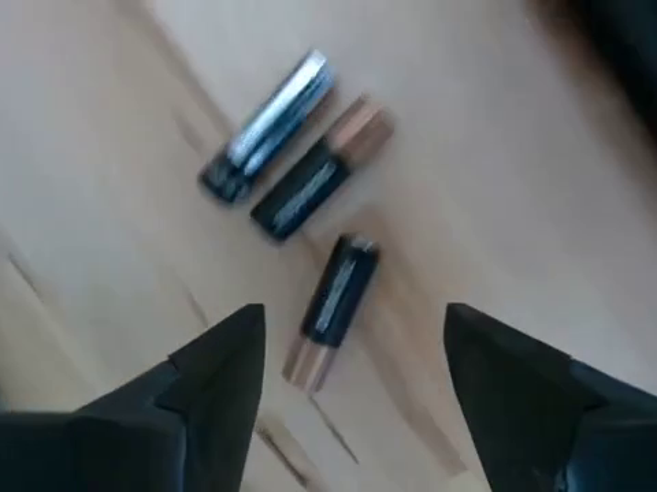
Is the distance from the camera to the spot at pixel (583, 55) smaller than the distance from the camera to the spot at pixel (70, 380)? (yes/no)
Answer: Yes.
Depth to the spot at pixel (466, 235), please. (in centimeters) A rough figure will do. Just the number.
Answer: 13
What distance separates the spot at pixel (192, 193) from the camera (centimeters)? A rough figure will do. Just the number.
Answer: 14
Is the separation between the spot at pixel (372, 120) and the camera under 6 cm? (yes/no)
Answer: No.
